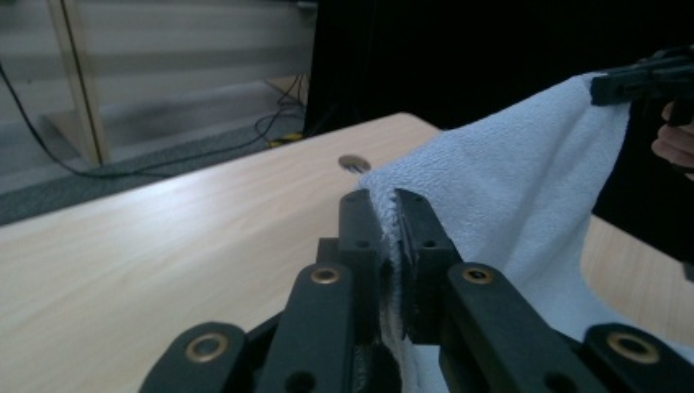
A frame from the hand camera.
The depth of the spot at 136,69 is 4 feet.
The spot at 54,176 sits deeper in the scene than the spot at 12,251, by 3 feet.
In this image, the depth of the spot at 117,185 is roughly 4 feet.
